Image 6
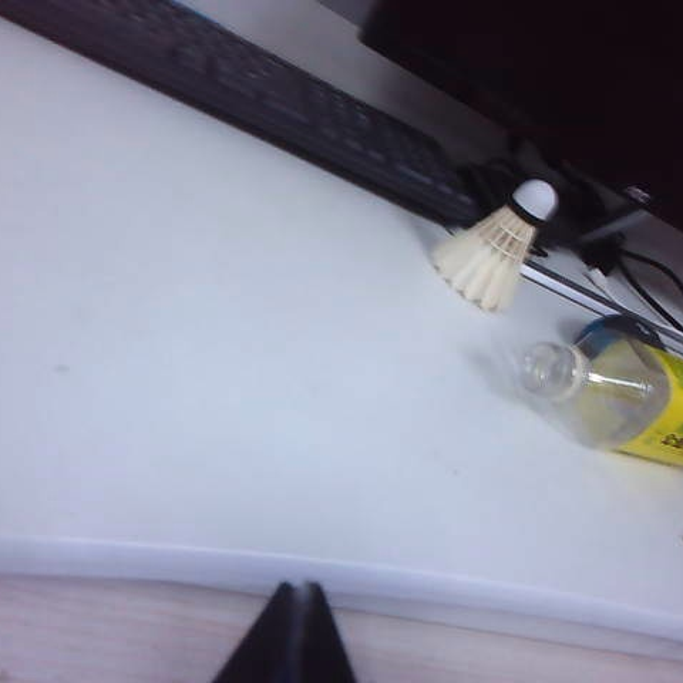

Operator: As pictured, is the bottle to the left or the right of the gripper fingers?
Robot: right
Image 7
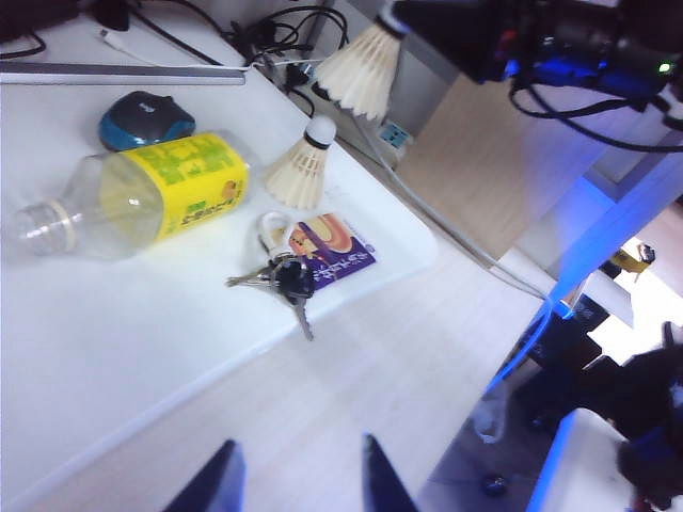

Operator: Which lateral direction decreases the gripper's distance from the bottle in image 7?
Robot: left
